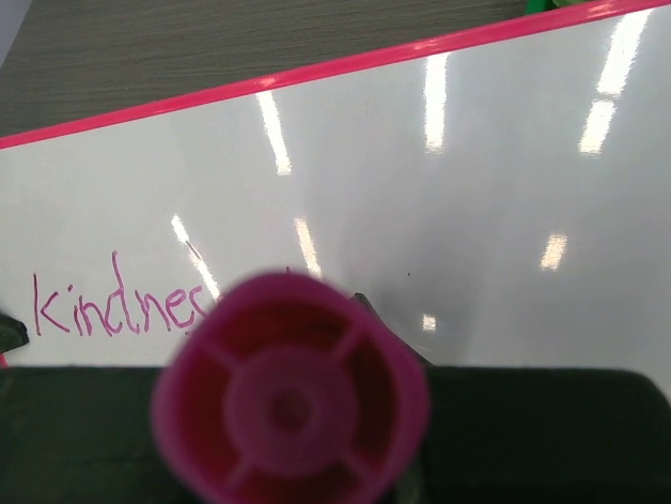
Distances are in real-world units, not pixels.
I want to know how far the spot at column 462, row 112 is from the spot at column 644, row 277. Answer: 8.2 cm
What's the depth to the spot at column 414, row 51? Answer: 14.3 cm
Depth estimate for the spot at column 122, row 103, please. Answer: 48.8 cm
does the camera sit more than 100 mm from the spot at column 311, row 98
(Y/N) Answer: Y
